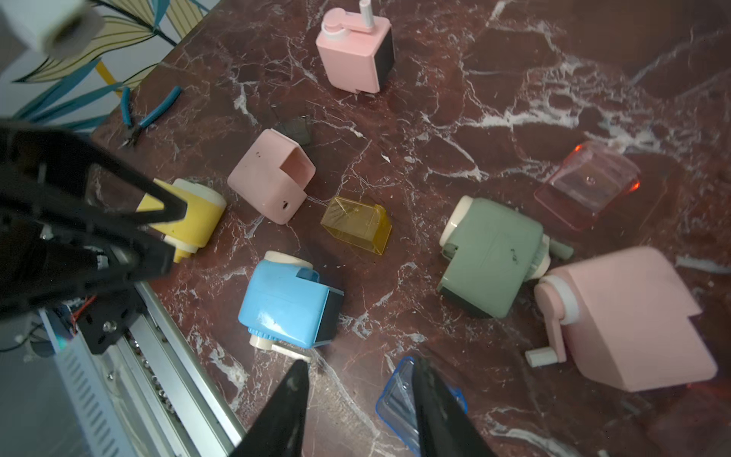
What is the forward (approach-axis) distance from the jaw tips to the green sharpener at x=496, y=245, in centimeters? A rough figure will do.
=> Approx. 11 centimeters
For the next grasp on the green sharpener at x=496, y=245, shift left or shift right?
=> Right
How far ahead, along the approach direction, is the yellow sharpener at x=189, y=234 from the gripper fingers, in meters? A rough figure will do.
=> Approx. 0.19 meters
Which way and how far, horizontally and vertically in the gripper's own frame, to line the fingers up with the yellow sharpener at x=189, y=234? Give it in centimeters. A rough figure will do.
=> Left: 20 centimeters / down: 5 centimeters
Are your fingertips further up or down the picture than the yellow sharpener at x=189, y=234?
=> Down
